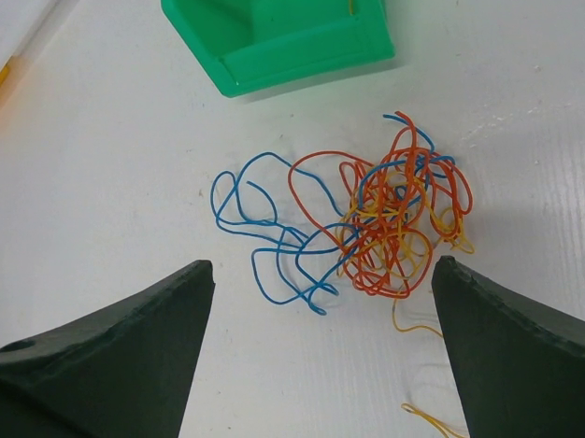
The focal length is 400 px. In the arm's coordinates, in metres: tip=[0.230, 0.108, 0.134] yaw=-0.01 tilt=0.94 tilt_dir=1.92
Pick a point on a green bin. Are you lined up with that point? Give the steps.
Green bin: pixel (260, 52)
Spot straight below the gripper: (397, 243)
Error right in the image: about -0.078 m
Error up in the image: about 0.117 m
Image right, in the arm's axes = (cos(yaw), sin(yaw)) = (cos(-0.01), sin(-0.01)) = (1.000, -0.010)
Image up, in the arm's axes = (-sin(yaw), cos(yaw)) = (0.010, 1.000)
Move = error right * image right + error up * image up = -0.078 * (1.000, -0.010) + 0.117 * (0.010, 1.000) = (-0.077, 0.118) m
Goal = tip + move = (0.230, 0.108) + (-0.077, 0.118) = (0.153, 0.226) m
Distance to move = sqrt((-0.077)^2 + 0.118^2) = 0.141 m
Lined up (within 0.02 m)? 0.141 >= 0.02, so no
